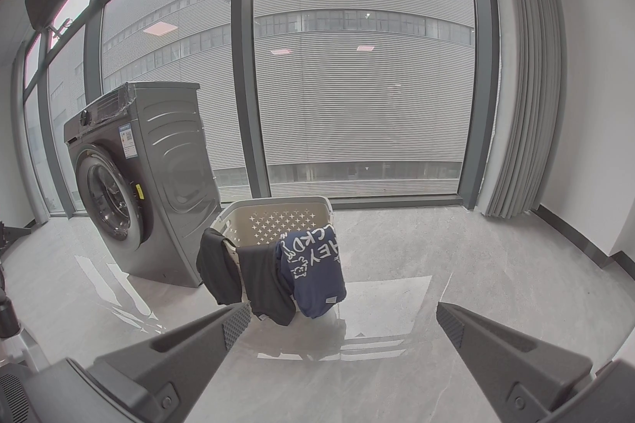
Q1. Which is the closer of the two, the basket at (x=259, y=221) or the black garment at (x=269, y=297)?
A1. black garment

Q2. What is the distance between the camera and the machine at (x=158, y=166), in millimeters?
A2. 545

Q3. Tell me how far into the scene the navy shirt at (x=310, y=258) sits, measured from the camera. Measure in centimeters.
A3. 50.1

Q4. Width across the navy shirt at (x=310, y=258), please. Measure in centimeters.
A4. 15.7

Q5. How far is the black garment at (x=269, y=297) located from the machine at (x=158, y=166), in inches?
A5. 22.9

